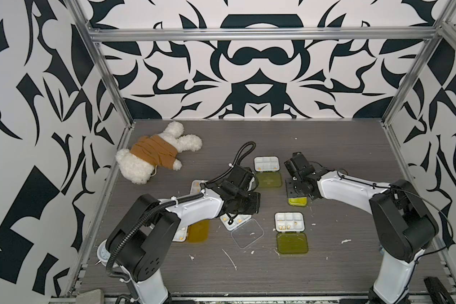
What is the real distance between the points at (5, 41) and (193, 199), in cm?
57.8
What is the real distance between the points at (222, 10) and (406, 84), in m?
0.78
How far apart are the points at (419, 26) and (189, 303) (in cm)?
116.4
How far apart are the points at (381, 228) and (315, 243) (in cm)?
40.4
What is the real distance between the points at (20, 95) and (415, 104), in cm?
131.0
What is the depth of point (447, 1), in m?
0.88
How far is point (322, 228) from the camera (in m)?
0.93
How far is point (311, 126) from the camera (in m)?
1.26
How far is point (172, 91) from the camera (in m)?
1.14
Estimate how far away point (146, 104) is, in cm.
121.0
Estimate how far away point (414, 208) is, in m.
0.52
